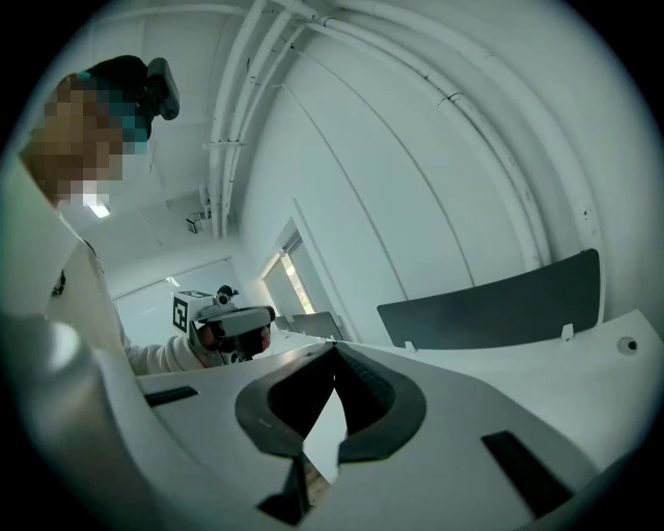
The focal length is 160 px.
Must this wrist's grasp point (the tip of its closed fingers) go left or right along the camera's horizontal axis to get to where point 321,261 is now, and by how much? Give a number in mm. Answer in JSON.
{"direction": "left", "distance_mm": 88}

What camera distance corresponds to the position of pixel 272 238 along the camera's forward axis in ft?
5.023

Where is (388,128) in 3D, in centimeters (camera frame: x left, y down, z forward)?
(-21.7, -56.4, 49.9)

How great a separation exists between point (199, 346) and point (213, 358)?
30 mm

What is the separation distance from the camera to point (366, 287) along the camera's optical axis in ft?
2.818

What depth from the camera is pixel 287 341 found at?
5.294ft

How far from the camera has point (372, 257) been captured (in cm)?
77.0

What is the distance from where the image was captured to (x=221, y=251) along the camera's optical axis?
2.555m

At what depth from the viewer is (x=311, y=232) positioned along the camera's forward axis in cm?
106.3

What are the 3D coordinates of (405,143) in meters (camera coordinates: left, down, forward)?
(-0.269, -0.472, 0.484)

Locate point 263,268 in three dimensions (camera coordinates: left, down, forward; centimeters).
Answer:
(106.4, 2.6, 219.6)

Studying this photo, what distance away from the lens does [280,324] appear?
7.232 ft

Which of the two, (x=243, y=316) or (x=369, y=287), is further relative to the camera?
(x=369, y=287)

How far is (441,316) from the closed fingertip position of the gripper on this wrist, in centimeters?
54.7

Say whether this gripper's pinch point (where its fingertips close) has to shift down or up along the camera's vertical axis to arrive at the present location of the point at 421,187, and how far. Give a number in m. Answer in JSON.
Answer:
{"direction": "up", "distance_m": 0.349}

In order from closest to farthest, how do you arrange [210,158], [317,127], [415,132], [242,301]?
[415,132] < [317,127] < [210,158] < [242,301]

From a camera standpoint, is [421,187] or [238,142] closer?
[421,187]

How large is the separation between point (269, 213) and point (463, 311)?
165.6 centimetres

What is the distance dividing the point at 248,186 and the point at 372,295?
77.24 inches

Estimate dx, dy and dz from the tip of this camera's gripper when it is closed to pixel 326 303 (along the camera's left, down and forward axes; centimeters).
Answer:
(8.0, 31.1, 140.7)

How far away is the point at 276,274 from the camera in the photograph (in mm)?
2186

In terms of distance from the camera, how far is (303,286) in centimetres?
176.5

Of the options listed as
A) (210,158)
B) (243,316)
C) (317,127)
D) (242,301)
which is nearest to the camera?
(243,316)

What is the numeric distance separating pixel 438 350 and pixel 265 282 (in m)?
2.827

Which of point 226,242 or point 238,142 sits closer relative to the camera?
point 238,142

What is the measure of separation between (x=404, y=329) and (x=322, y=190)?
0.847m

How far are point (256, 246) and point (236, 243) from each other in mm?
1061
